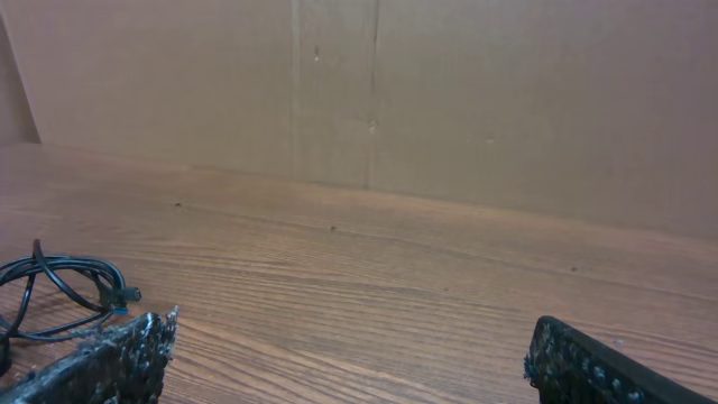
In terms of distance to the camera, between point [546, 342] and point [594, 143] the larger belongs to point [594, 143].
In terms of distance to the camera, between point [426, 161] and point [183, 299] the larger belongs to point [426, 161].
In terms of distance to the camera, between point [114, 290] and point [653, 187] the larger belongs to point [653, 187].
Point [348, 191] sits 64.1cm from the camera.
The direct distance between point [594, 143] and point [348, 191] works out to 38.0cm.
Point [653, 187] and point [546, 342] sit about 56.7cm from each other.
